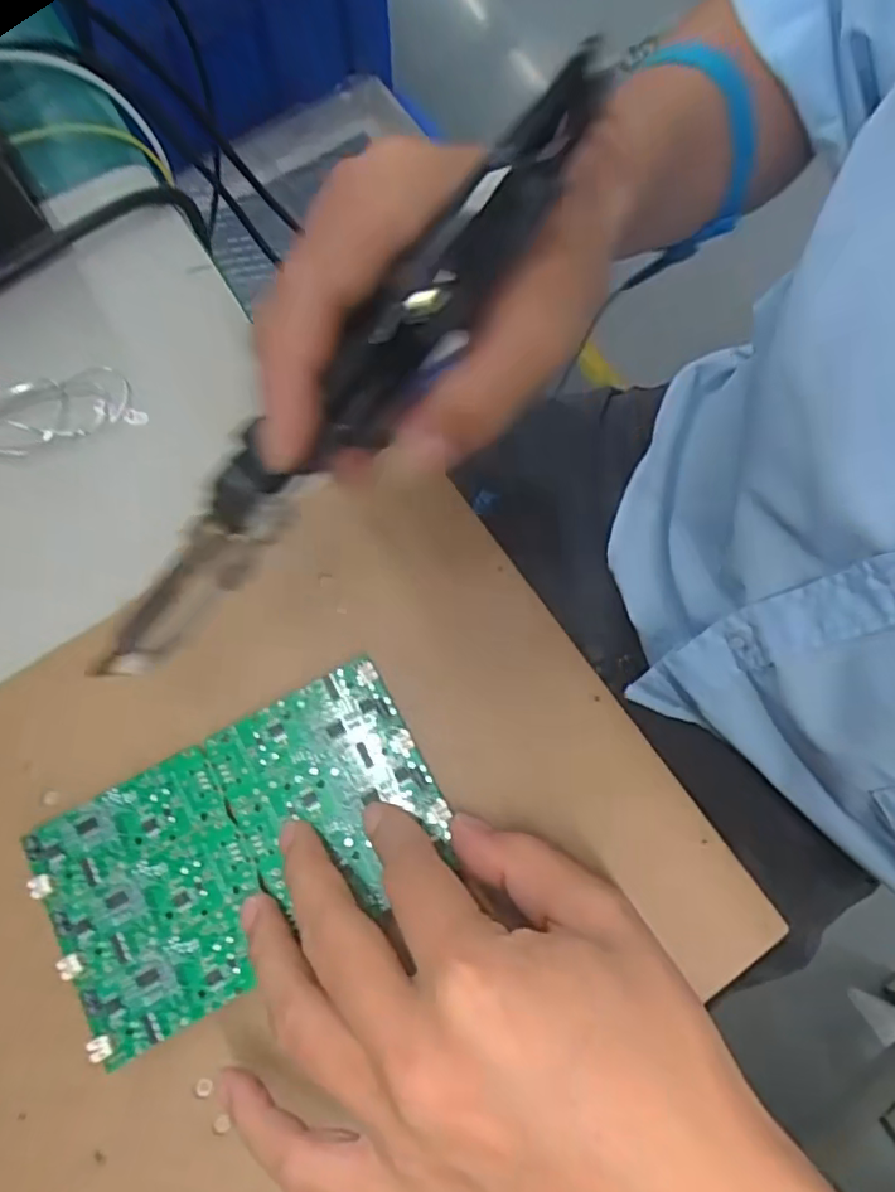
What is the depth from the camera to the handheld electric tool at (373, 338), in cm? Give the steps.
Edge pixels: (610, 77), (94, 675)
Actual size across the line of sight: about 21.7 cm
Apparent size = sqrt((610 - 94)^2 + (675 - 77)^2) = 790 px
Focal length: about 740 px
Distance = focal length * actual size / apparent size = 740 * 21.7 / 790 = 20.3 cm
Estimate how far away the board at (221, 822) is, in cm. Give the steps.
Edge pixels: (56, 968), (430, 770)
Actual size across the line of sight: about 14.9 cm
Apparent size = sqrt((430 - 56)^2 + (968 - 770)^2) = 423 px
Distance = focal length * actual size / apparent size = 740 * 14.9 / 423 = 26.1 cm
